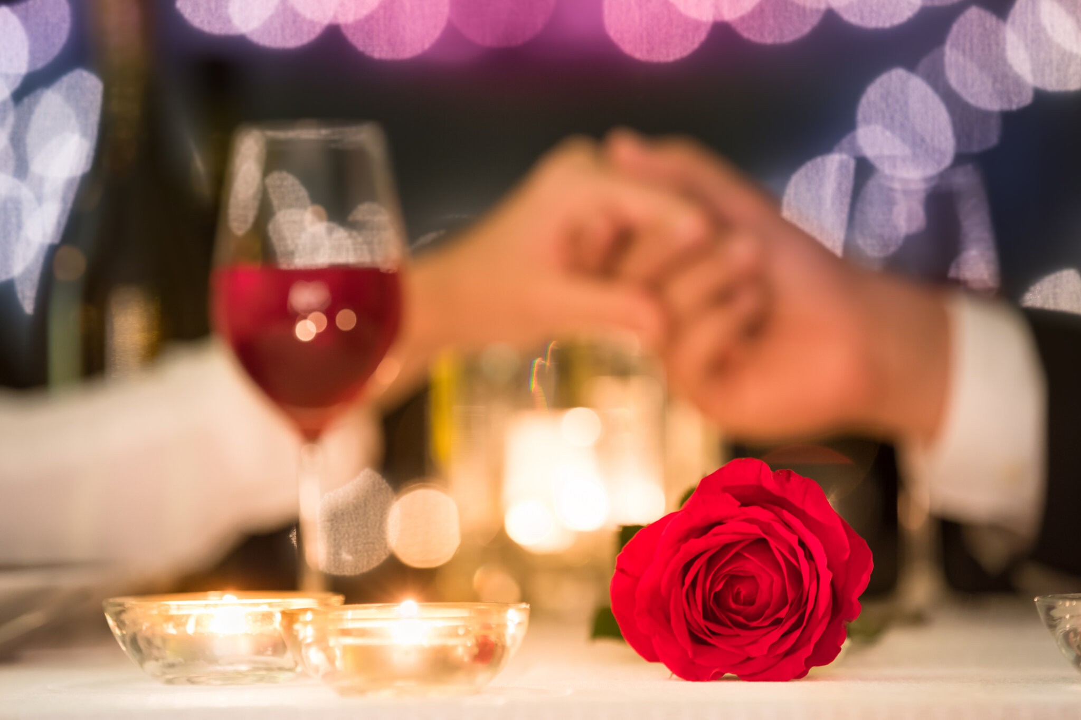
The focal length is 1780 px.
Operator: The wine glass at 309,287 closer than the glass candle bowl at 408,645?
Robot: no
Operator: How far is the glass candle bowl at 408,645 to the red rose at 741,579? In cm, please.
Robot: about 10.9cm
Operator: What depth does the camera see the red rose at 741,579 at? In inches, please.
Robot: about 22.2in
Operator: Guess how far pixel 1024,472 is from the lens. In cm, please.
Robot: about 103.7cm
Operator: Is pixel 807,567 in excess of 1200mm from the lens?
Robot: no
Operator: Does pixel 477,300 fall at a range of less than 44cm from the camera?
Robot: no
